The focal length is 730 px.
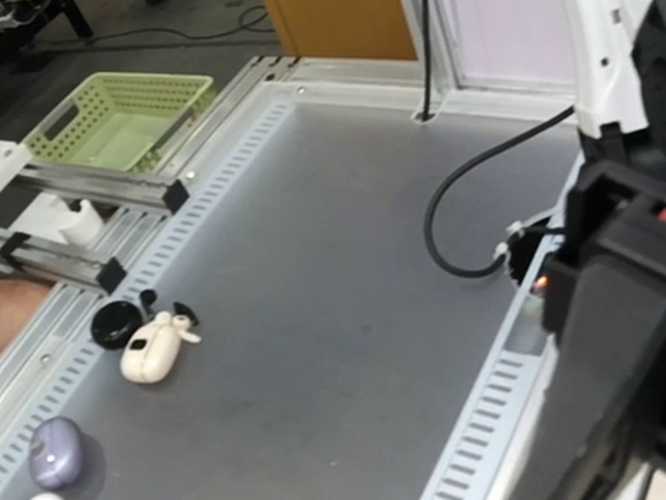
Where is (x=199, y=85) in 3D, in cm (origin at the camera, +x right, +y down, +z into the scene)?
(-19.4, -23.8, 105.0)

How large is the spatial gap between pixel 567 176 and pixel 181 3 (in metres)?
2.943

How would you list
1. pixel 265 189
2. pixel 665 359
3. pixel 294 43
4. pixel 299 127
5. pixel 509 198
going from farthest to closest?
pixel 294 43 → pixel 299 127 → pixel 265 189 → pixel 509 198 → pixel 665 359

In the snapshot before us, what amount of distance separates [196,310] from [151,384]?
0.080 metres

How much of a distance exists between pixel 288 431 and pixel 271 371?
0.199 feet

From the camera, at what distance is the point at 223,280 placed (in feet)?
2.186

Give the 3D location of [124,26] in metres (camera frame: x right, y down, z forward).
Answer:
(-0.958, -1.023, 3.251)

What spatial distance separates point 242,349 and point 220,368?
0.077 ft

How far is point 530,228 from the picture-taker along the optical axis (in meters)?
0.583

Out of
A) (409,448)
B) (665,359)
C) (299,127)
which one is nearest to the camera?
(665,359)

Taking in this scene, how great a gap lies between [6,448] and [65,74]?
279.8 cm

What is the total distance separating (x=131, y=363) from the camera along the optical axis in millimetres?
596

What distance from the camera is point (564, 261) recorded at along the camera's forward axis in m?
0.168

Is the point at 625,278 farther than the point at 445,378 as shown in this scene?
No

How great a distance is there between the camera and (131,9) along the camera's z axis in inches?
133.06

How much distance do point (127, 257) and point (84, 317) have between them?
7.9cm

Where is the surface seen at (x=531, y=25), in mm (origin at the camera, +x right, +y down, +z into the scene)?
(188, -215, 672)

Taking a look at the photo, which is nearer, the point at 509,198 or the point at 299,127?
the point at 509,198

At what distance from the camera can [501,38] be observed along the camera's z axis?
2.302 ft

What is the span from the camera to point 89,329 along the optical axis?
68.0cm

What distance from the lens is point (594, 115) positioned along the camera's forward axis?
404 mm

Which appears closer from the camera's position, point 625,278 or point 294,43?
point 625,278

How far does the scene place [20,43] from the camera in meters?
3.232
